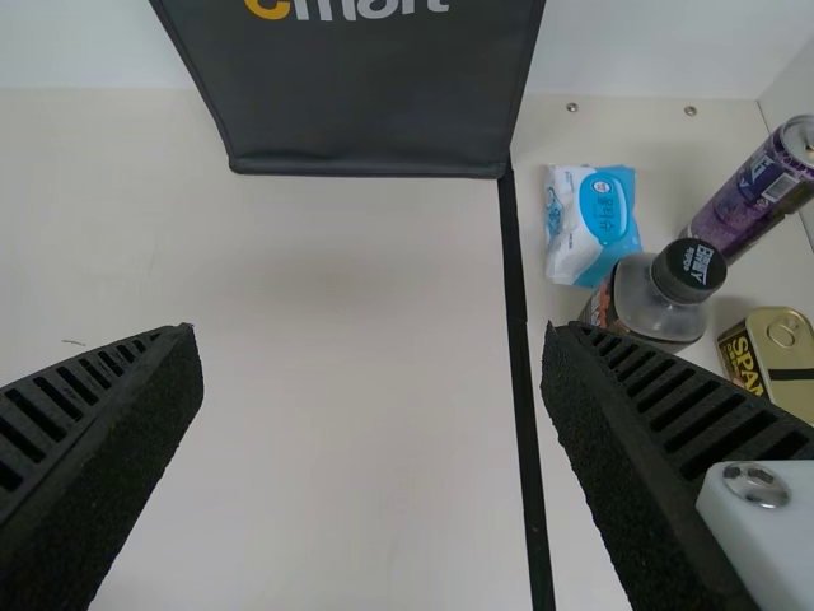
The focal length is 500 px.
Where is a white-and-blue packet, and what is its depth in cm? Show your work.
Position in the image: (590, 223)
Opposite edges: (545, 227), (637, 226)
Size in the image = √((637 − 545)² + (227 − 226)²) = 92 px
Physical size ≈ 8.7 cm
Depth = focal length × physical size ÷ size in the image = 500 × 8.7 ÷ 92 = 47.3 cm
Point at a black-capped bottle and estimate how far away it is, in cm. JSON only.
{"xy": [642, 307], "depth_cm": 33.9}
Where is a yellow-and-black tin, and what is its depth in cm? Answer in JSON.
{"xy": [771, 364], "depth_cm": 41.6}
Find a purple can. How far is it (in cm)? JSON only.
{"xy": [749, 196], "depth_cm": 41.6}
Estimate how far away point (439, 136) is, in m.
0.50
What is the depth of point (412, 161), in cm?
53.5
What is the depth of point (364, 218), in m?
0.52
